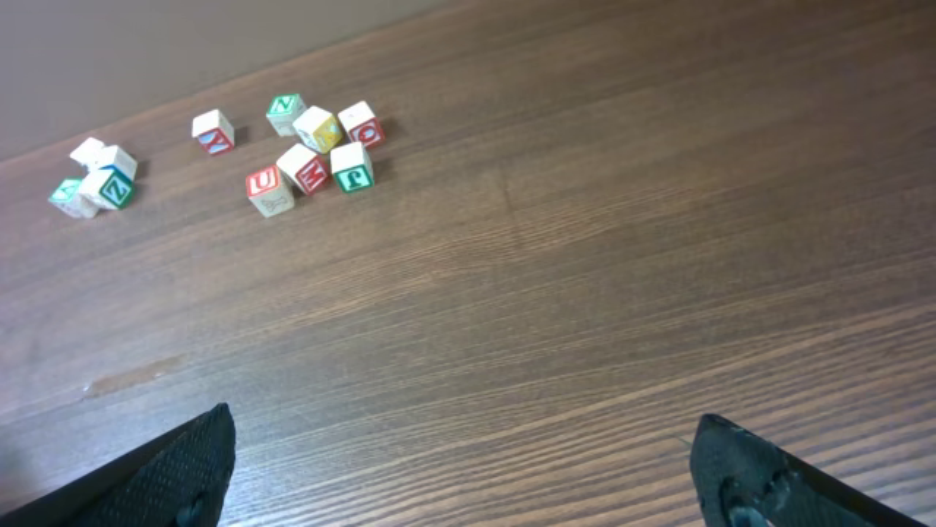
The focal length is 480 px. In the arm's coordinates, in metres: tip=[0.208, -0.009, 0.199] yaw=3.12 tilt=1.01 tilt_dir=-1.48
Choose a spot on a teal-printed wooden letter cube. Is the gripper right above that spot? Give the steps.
Teal-printed wooden letter cube: pixel (353, 169)
Going straight down, the gripper lands at: (532, 518)
Offset right in the image ≈ -0.137 m
Offset up in the image ≈ 0.272 m
Image right, in the arm's axes = (cos(yaw), sin(yaw)) = (cos(3.12), sin(3.12)) = (-1.000, 0.022)
Image up, in the arm's axes = (-sin(yaw), cos(yaw)) = (-0.022, -1.000)
Move = offset right · image right + offset up · image up = -0.137 · (-1.000, 0.022) + 0.272 · (-0.022, -1.000) = (0.131, -0.275) m
New position = tip + move = (0.208, -0.009) + (0.131, -0.275) = (0.339, -0.284) m
Length of the move = √(0.131² + (-0.275)²) = 0.305 m
Lined up (within 0.02 m)? 0.305 ≥ 0.02, so no
